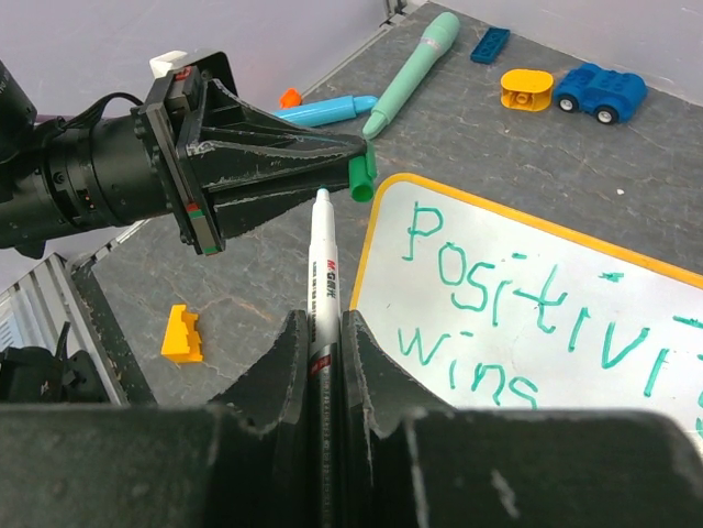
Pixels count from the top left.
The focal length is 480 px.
Need the farther of point (252, 78) and point (201, 263) from the camera.
point (252, 78)
How far do you reckon point (566, 297) is from point (252, 78)?
65.5 centimetres
Say whether point (203, 108) is located less than 30 centimetres from the camera that shot this. Answer yes or no.
yes
Is point (499, 105) more distant from the camera than 30 centimetres? Answer yes or no.
yes
Report the depth difference of point (627, 211) with respect to point (566, 297).
22.6 centimetres
Based on this photo, what's the distance between point (203, 108) and point (499, 105)?
49.9 centimetres
